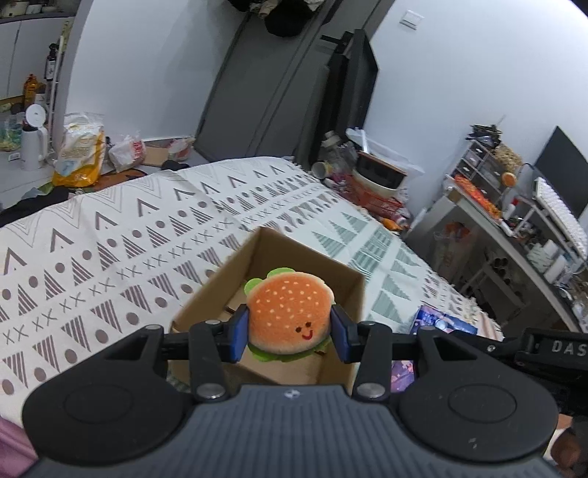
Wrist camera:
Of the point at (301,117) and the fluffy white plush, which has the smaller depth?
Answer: I can't find the fluffy white plush in this picture.
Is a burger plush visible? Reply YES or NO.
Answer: YES
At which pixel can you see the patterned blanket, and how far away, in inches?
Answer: (121,235), 13 inches
